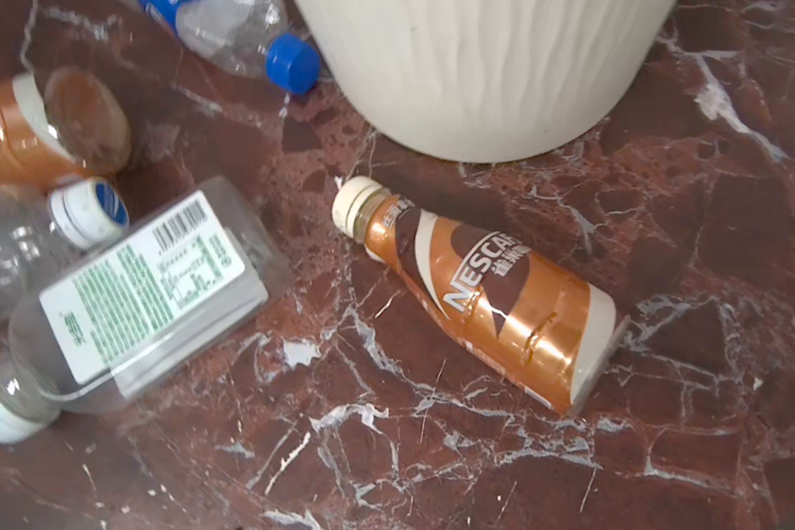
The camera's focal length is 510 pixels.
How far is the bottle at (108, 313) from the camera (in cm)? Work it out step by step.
Physical size ≈ 6.8 cm
Opposite edges: (77, 266), (154, 383)
Size in the image = sqrt((154 - 77)^2 + (383 - 266)^2) = 140 px
Depth = focal length * physical size / size in the image = 510 * 6.8 / 140 = 24.8 cm
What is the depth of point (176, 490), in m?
0.270
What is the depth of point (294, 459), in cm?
27.3
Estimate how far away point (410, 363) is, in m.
0.286
